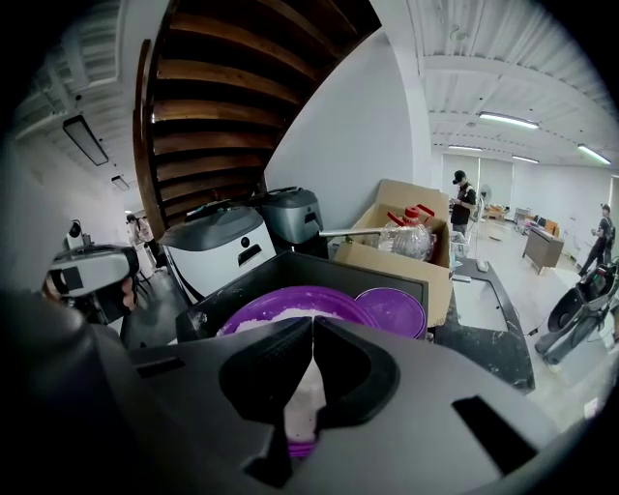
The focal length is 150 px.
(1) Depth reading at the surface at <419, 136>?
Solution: Somewhere near 94.3 cm.
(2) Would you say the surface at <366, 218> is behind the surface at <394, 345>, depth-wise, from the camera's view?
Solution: yep
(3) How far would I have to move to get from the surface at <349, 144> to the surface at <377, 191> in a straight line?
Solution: My estimate is 49.2 cm.
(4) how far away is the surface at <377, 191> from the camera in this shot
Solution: I'd estimate 108.7 cm.
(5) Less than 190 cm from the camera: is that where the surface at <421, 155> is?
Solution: yep
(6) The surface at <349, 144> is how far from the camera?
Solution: About 110.5 cm from the camera.
